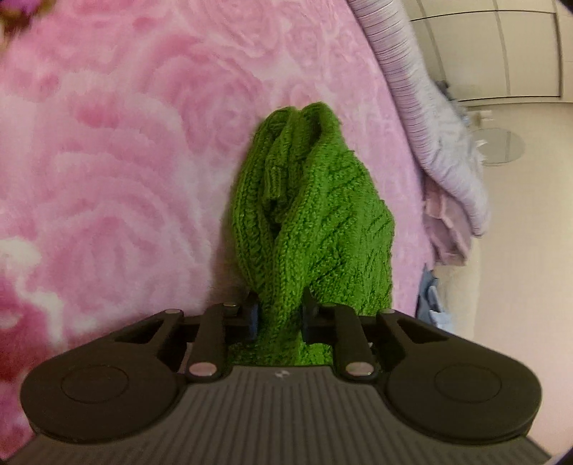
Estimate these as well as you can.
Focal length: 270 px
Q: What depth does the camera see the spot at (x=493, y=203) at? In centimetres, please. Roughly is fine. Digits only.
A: 127
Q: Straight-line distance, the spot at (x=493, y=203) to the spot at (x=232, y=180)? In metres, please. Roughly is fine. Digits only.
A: 1.73
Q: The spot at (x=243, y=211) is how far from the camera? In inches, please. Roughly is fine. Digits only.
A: 6
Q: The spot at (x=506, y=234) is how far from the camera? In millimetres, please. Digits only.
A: 1160
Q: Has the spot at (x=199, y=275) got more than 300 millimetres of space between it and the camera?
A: No.
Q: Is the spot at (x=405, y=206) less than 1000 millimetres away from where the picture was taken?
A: Yes.
